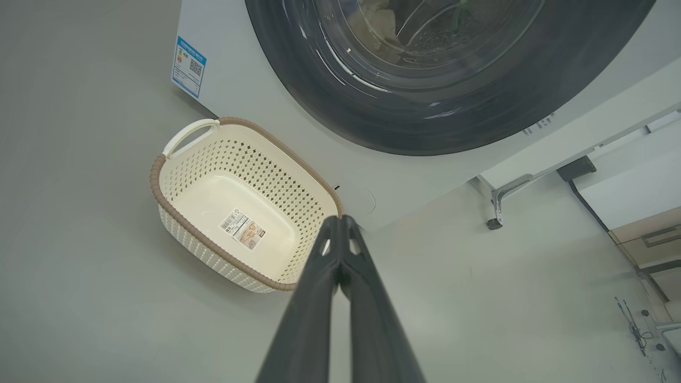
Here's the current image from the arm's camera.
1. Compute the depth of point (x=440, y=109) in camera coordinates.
It's 395 mm away.
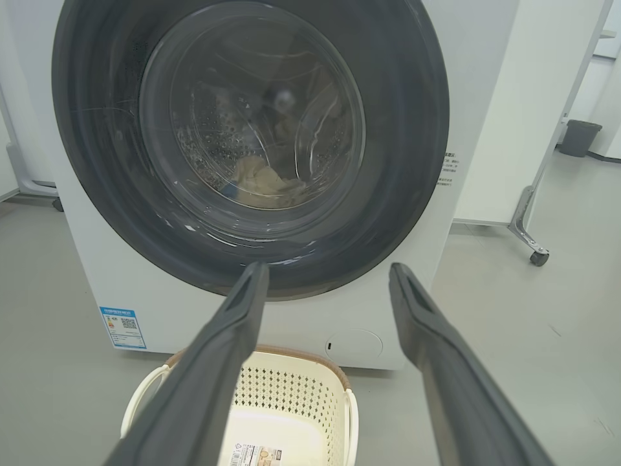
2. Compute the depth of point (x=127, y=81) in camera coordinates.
It's 392 mm away.
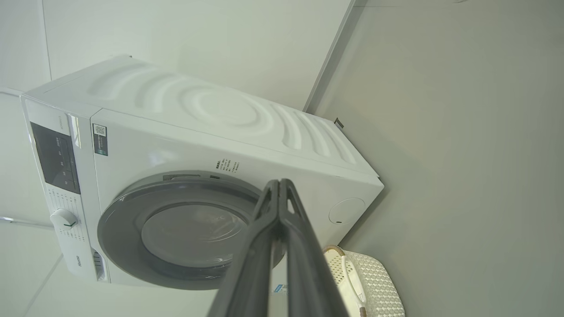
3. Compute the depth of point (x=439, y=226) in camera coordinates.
It's 419 mm away.
